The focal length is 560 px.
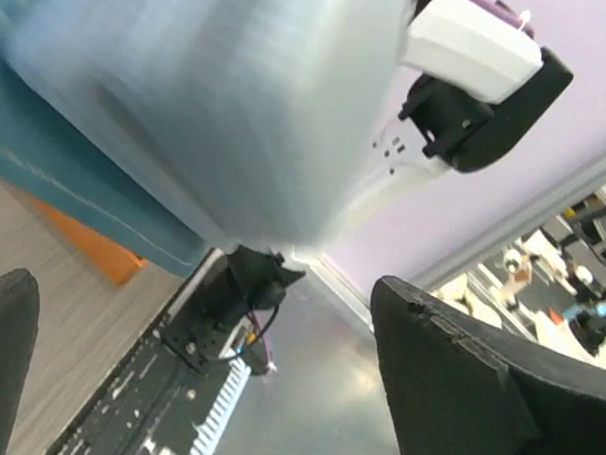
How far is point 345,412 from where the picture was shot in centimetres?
79.1

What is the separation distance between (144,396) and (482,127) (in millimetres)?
412

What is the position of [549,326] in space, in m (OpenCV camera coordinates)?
(0.598, 0.243, 1.496)

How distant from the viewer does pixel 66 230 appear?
1.974 feet

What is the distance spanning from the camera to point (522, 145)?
2.767ft

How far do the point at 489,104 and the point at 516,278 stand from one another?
102.6 cm

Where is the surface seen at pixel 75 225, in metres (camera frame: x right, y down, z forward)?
(-0.255, -0.002, 0.597)

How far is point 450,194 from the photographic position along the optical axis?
895 mm

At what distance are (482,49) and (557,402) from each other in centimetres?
39.5

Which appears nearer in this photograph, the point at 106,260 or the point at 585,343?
the point at 106,260

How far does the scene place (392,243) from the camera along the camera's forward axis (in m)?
0.949

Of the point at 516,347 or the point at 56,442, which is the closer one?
the point at 516,347

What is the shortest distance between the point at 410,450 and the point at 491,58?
14.96 inches

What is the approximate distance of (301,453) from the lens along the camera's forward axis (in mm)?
680

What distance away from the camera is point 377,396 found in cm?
87.3

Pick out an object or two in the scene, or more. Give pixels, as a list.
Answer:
- card holder (207, 67)

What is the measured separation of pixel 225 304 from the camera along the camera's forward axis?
67.6 centimetres

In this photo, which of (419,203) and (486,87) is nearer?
(486,87)
